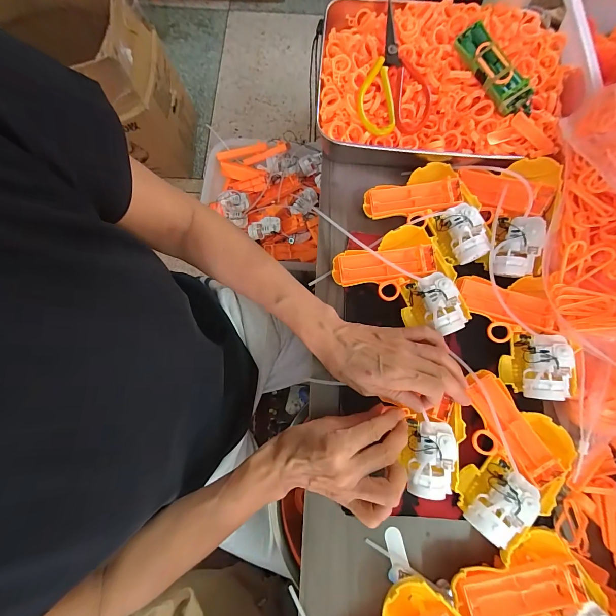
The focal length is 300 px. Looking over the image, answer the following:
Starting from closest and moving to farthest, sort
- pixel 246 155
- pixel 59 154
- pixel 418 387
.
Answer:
pixel 59 154 < pixel 418 387 < pixel 246 155

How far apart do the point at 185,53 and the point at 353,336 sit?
5.470 feet

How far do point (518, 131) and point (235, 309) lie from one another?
1.421 ft

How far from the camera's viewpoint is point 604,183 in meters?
0.30

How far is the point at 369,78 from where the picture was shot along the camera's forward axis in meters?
0.37

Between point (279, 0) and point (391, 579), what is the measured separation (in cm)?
200.4

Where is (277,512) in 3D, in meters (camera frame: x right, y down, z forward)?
(-0.049, 0.328, 0.483)

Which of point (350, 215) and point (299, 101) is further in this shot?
point (299, 101)

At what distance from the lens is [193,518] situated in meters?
0.28

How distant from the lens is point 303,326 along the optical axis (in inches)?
12.31

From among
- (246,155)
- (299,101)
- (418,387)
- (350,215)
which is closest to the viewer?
(418,387)

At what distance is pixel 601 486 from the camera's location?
0.32 meters

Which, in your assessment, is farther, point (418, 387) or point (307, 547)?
point (307, 547)

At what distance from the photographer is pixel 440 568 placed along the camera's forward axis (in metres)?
0.31

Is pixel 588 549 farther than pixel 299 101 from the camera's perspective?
No

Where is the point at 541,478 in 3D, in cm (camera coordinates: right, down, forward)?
(23.3, 17.1, 30.1)

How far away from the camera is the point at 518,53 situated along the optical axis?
14.67 inches

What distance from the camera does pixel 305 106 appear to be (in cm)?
123.5

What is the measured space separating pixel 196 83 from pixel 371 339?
150.8 centimetres

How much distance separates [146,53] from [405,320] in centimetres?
114.4

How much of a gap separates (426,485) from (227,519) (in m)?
0.19

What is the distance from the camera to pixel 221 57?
132.4 centimetres

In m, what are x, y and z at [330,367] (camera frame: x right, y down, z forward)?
(0.023, 0.062, 0.314)
